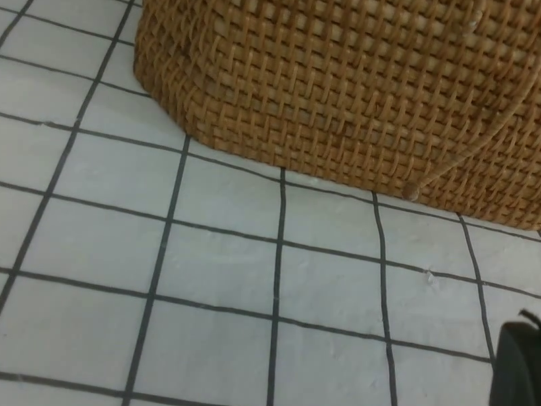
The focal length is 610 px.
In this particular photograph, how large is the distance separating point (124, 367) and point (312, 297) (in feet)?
0.262

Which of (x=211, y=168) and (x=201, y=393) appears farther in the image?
(x=211, y=168)

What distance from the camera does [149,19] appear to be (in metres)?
0.292

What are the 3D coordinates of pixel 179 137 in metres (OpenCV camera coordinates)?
(-0.043, -0.031, 0.291)

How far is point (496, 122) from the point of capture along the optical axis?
258 millimetres

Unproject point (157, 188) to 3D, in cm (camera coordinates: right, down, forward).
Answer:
(-4.9, -0.6, 26.5)

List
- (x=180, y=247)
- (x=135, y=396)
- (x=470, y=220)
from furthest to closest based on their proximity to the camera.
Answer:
(x=470, y=220) → (x=180, y=247) → (x=135, y=396)

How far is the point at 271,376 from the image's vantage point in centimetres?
21.7

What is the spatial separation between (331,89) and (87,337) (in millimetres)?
140

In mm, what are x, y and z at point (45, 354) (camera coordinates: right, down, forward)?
(-72, 49, 201)

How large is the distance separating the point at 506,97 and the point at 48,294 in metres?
0.195

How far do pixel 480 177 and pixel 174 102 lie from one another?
15.0 centimetres

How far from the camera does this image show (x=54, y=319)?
0.689ft

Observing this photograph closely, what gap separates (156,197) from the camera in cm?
26.1

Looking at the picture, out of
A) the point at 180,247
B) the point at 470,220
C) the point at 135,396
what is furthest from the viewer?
the point at 470,220

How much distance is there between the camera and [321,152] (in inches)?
11.27

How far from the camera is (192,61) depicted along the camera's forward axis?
272mm

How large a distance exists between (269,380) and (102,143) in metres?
0.130

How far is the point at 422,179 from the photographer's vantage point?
11.33 inches

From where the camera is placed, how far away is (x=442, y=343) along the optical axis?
0.250 metres

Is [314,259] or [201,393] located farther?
[314,259]
